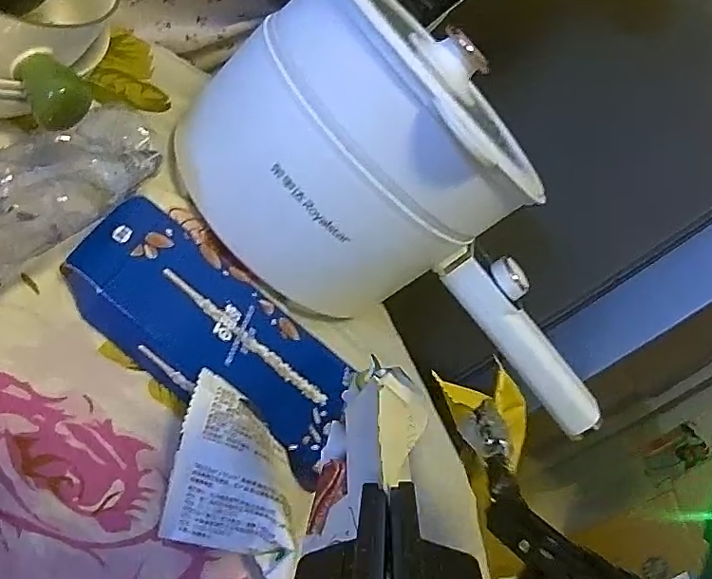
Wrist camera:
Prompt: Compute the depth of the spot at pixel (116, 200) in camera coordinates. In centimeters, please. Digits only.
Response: 29.0

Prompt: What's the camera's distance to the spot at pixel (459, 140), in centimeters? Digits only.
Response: 31.5

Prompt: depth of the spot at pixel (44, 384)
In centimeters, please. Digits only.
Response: 22.9

